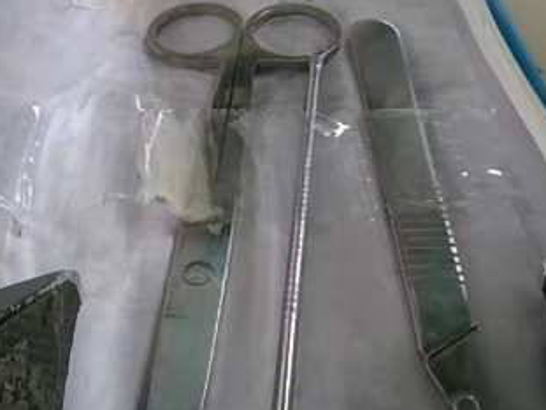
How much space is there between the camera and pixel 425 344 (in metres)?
0.10

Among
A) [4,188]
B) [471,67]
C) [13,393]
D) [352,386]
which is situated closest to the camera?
[13,393]

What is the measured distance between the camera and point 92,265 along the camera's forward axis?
10.9cm

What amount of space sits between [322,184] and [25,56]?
0.241 ft

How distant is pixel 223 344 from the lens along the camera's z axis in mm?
100

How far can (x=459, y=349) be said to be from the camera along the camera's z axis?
99mm

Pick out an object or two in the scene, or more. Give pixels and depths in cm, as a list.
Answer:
- flat handle (422,282): 10.8 cm
- thin probe (290,326): 10.3 cm

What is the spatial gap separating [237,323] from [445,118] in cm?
6.1

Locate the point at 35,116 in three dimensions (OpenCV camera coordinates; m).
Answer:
(-0.046, -0.017, 0.133)

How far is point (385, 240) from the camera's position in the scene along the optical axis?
0.374 ft

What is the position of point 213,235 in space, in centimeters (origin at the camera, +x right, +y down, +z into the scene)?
(-1.0, 0.5, 11.5)

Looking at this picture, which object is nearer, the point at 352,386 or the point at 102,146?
the point at 352,386

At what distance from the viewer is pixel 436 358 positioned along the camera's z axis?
0.10 meters

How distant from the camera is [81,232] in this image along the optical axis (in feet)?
0.37

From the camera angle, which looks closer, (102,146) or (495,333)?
(495,333)

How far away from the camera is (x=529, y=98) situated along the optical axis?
139 mm

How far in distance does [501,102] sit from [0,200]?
0.315 ft

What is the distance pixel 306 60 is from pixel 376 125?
26 mm
